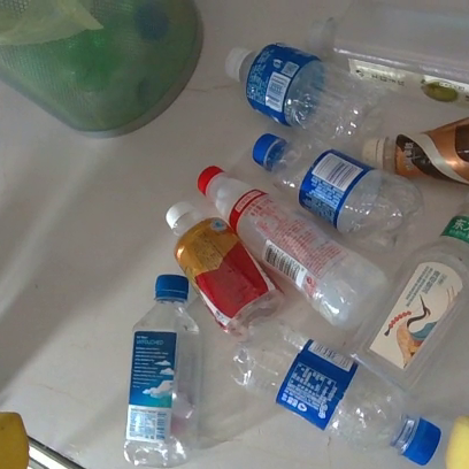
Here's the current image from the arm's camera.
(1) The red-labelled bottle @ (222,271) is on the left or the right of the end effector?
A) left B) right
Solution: A)
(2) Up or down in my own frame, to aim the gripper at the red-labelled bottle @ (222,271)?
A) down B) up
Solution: A)
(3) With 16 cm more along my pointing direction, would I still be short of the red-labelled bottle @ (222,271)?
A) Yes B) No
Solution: A)
